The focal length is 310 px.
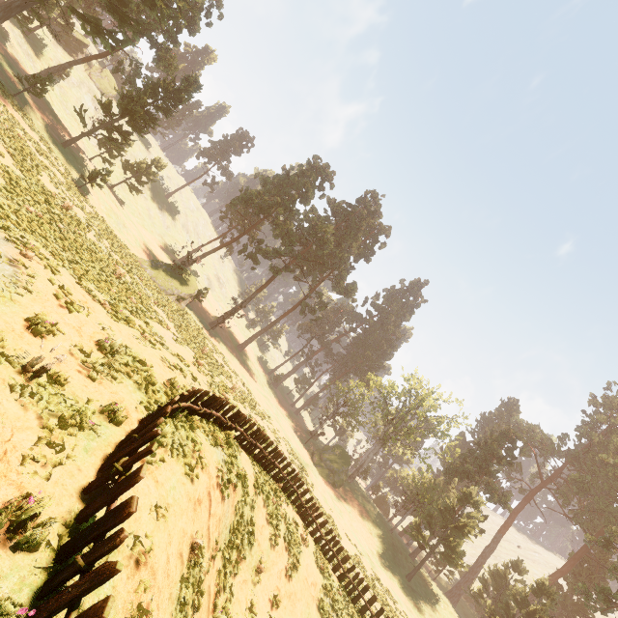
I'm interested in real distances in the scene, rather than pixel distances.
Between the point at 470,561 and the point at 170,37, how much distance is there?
11782 centimetres

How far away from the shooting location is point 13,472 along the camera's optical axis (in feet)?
15.6

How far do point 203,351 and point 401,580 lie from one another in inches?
1393

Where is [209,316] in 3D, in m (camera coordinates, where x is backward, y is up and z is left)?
(-52.50, -1.23, 16.98)

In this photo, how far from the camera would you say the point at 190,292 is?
3572cm

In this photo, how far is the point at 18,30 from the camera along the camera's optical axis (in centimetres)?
3925

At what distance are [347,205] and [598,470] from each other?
61.5 meters

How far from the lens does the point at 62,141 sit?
32.9 metres

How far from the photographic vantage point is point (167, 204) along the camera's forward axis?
68.5 meters

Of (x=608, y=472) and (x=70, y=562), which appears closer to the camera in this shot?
(x=70, y=562)

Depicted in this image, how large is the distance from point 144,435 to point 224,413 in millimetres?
5992

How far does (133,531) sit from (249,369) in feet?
163

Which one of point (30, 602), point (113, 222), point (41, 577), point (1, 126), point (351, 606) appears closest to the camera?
point (30, 602)

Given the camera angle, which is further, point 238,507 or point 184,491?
point 238,507

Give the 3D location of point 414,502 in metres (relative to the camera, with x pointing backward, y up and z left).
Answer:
(-46.66, -29.23, -15.97)

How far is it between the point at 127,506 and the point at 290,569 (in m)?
13.9

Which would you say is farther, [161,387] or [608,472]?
[608,472]

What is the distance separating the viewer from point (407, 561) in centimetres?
4200

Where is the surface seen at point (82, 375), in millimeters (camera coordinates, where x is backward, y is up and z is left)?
(-7625, -1632, 5588)

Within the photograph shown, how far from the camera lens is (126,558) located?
5301 millimetres

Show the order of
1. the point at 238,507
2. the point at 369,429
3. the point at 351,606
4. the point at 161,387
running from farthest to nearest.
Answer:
the point at 369,429, the point at 351,606, the point at 238,507, the point at 161,387

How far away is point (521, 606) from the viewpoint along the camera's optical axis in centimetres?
3619

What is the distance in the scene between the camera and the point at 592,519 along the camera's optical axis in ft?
157
